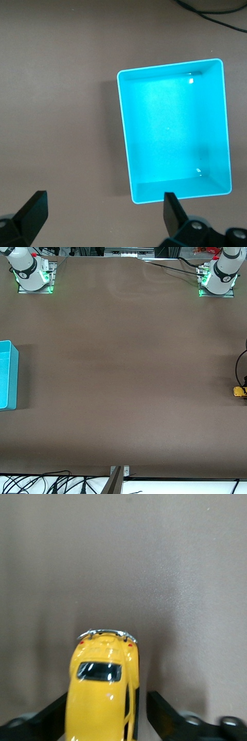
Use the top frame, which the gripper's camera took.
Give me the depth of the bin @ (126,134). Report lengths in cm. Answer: roughly 49.3 cm
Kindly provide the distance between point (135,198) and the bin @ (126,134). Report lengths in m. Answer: roughly 0.160 m
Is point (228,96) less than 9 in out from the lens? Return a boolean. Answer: false
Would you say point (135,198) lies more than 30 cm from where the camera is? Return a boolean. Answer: true
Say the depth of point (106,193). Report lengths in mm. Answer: roughly 585 mm
